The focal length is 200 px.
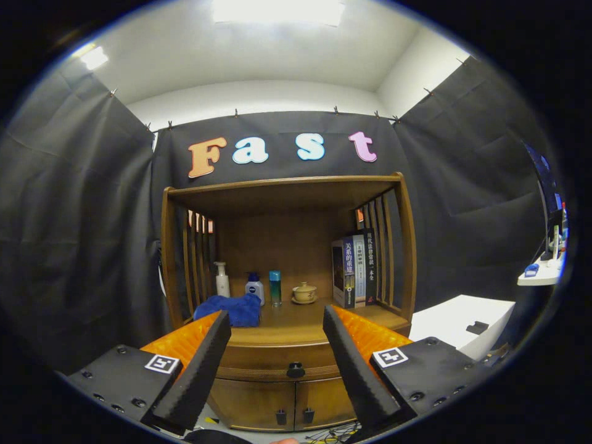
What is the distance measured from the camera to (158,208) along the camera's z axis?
3.747 ft

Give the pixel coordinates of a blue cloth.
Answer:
[231,309]

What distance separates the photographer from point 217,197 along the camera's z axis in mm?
489

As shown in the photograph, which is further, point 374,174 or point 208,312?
point 374,174

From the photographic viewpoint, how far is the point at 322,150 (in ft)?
4.66

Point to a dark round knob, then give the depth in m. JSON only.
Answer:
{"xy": [296, 369], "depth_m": 0.321}

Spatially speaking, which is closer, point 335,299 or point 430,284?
point 335,299

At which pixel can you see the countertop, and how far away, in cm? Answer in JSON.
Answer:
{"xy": [300, 320], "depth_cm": 50.1}

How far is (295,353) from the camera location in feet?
1.15

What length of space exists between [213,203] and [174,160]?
118.7cm

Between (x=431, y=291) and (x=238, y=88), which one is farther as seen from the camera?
(x=238, y=88)

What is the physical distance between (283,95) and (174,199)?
2.02m

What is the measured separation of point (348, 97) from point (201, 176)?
75.87 inches

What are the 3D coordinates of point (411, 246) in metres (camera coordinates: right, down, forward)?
(0.273, 0.062, 0.418)

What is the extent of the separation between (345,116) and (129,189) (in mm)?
1801

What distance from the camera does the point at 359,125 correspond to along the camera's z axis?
1510mm

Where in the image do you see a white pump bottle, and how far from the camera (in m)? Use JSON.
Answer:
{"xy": [222, 280], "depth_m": 0.641}

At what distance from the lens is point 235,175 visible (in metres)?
1.34

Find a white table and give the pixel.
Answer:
[460,320]

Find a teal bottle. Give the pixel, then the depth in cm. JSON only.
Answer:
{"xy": [274, 287], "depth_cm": 66.1}

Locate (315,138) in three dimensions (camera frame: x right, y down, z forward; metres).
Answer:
(0.165, -0.743, 1.445)

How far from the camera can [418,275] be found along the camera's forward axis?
118.6cm

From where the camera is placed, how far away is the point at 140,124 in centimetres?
108.1
